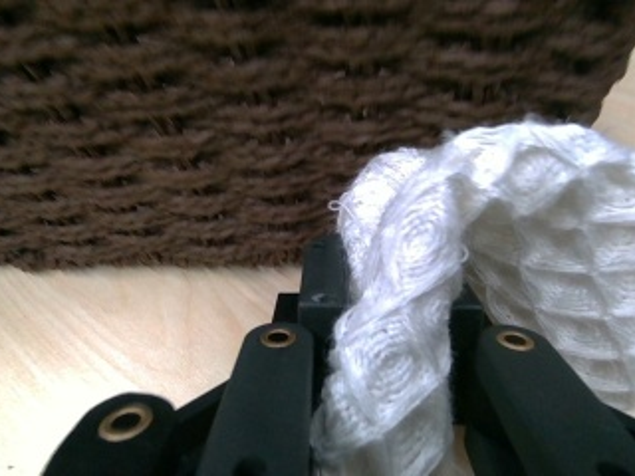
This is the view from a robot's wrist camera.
Query: Could you check which is nearer to the camera, the surface at (350, 66) or the surface at (385, 320)?
A) the surface at (350, 66)
B) the surface at (385, 320)
Result: B
Query: Verify: the surface at (479, 38) has smaller depth from the camera than the surface at (374, 443).
A) No
B) Yes
Result: A
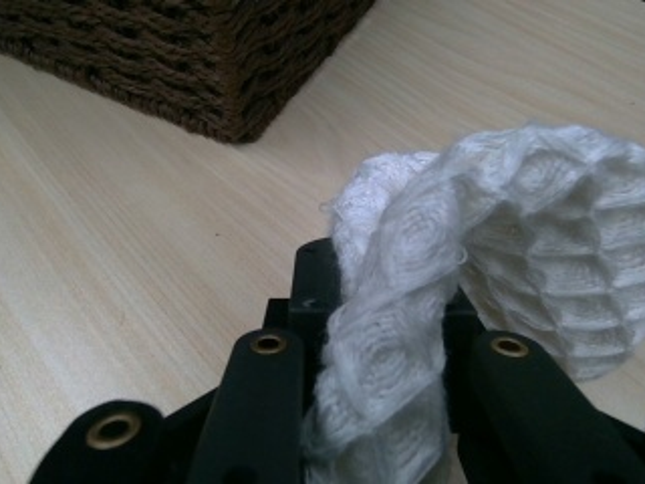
Query: Could you check which is nearer to the camera, the surface at (263, 343) or the surface at (579, 71)?
A) the surface at (263, 343)
B) the surface at (579, 71)
Result: A
Query: Verify: the surface at (115, 305) has smaller depth from the camera than the surface at (519, 370).
A) No
B) Yes
Result: A
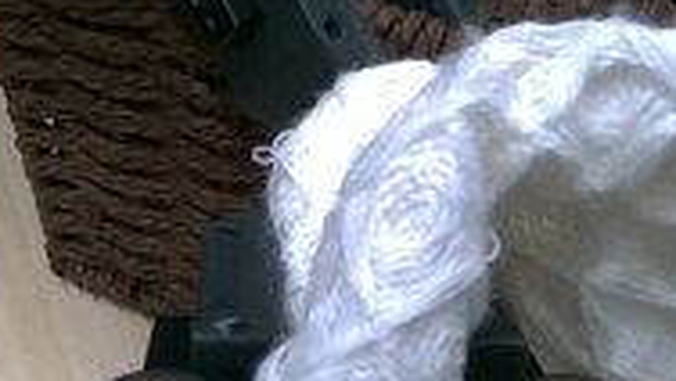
Query: Could you check which is nearer to the camera, the surface at (77, 195) or the surface at (303, 368)?
A) the surface at (303, 368)
B) the surface at (77, 195)
Result: A
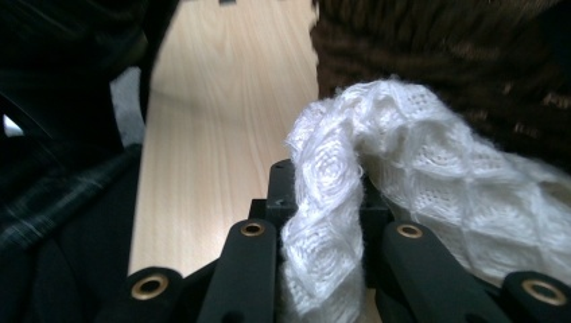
Query: Could you check which is nearer to the camera, the surface at (453, 77) or the surface at (61, 27)?
A) the surface at (61, 27)
B) the surface at (453, 77)
Result: B
